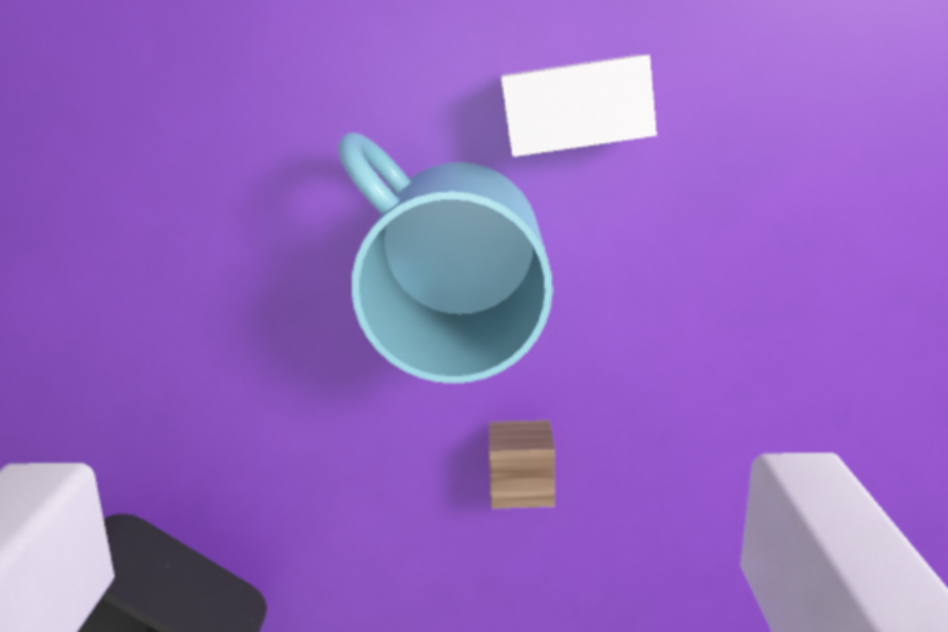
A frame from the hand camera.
Ignoring left-right and up-down, how far ahead of the fingers along the tool axis is the block at (521, 464)? Use cm.
=> 26.0
From fingertips to the mug, what's the distance? Use cm.
=> 29.8
Determine whether the block at (579, 104) or the bin at (167, 603) is closer to the gripper's fingertip.
=> block
Along the approach direction, how far is the spot at (862, 176) past the fingertips? Use cm.
=> 29.9
Sideways move to line up with the block at (521, 464), please. Use cm. Use signs: + is right.
=> 2.6
What's the lateral misalignment of the spot at (862, 176) relative to the jaws? Use cm. Positive means right.
=> 21.1
